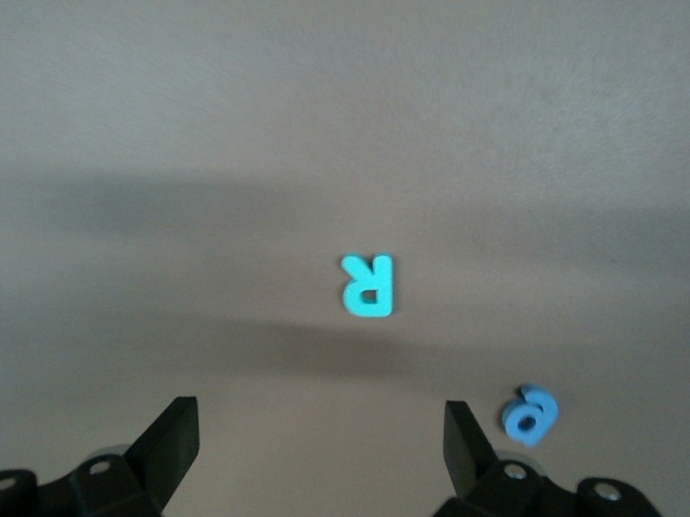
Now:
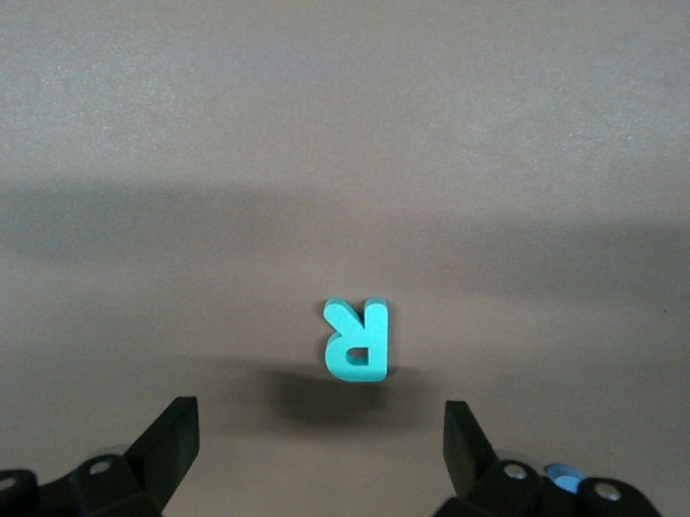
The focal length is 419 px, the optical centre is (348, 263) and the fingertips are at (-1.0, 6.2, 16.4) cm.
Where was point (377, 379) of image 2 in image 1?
[384, 315]
